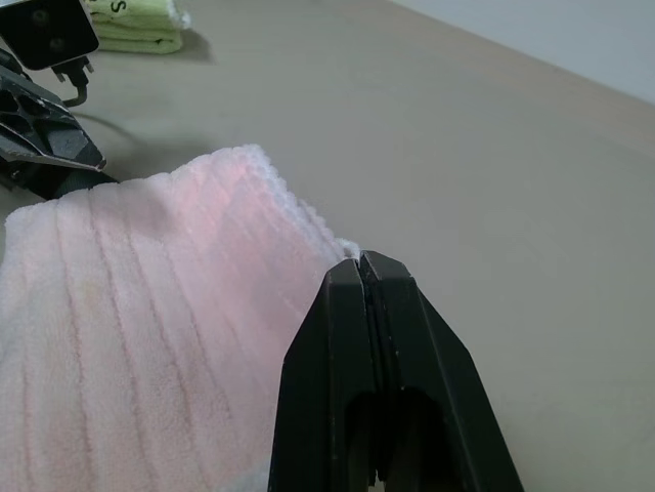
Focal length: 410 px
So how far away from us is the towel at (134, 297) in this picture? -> 134 mm.
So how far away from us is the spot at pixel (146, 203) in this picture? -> 172 mm.
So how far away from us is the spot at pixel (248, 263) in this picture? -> 136 mm.
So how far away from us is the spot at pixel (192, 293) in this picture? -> 137 mm.
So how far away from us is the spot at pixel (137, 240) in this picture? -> 159 mm.
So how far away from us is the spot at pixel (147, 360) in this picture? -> 115 mm.
